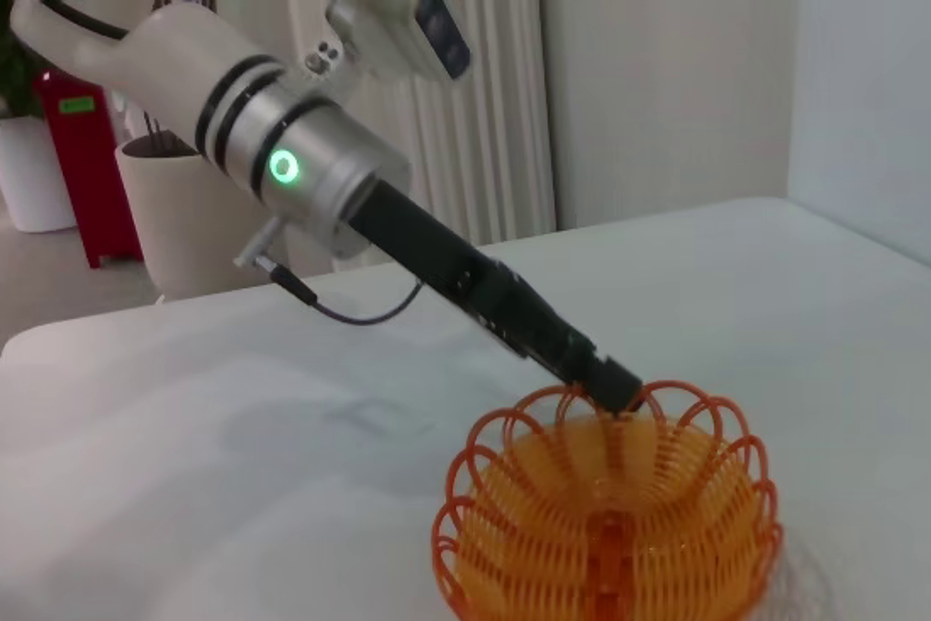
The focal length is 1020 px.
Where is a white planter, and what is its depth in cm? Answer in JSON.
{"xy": [17, 145], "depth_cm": 305.6}
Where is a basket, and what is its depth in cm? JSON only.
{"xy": [609, 543], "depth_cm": 41.5}
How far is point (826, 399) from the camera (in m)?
0.524
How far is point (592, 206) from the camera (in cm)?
167.0
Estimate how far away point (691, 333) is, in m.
0.611
